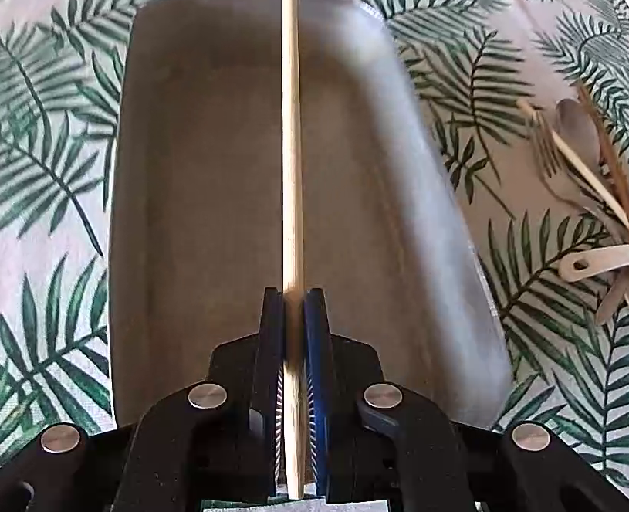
- Tell me the distance from the camera to the spot at pixel [293, 225]. Use cm. Number only.
= 13.4
- between the spot at pixel [541, 174] and the spot at pixel [216, 230] which is further from camera
= spot at pixel [541, 174]
- Distance of the spot at pixel [4, 218] from the lens? Use cm. Number only.
= 18.7
- how far is it the spot at pixel [541, 174] to the spot at pixel [216, 230]
Use cm. Number only.
= 19.3
